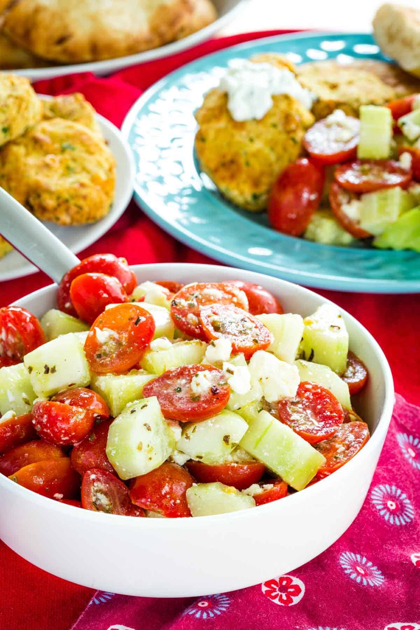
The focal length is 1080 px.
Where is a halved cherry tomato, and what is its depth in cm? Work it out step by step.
Location: (186, 395)
Edges: (143, 392), (230, 393)
Size in pixels = sqrt((230 - 143)^2 + (393 - 392)^2) = 87 px
True size: about 2.8 cm
Distance from the camera = focal length * true size / size in pixels = 1080 * 2.8 / 87 = 34.8 cm
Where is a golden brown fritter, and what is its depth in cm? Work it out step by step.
Location: (249, 147)
Edges: (204, 170), (310, 113)
Size in pixels = sqrt((310 - 204)^2 + (170 - 113)^2) = 120 px
True size: about 6.5 cm
Distance from the camera = focal length * true size / size in pixels = 1080 * 6.5 / 120 = 58.5 cm
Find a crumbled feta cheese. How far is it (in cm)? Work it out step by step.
Location: (274, 376)
Edges: (252, 356), (294, 395)
Size in pixels = sqrt((294 - 252)^2 + (395 - 356)^2) = 57 px
True size: about 1.9 cm
Distance from the camera = focal length * true size / size in pixels = 1080 * 1.9 / 57 = 36.0 cm
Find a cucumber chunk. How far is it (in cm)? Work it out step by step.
Location: (281, 450)
Edges: (249, 424), (313, 476)
Size in pixels = sqrt((313 - 249)^2 + (476 - 424)^2) = 82 px
True size: about 2.7 cm
Distance from the camera = focal length * true size / size in pixels = 1080 * 2.7 / 82 = 35.6 cm
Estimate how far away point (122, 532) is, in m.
0.323
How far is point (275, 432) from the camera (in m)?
0.349
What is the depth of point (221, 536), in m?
0.327
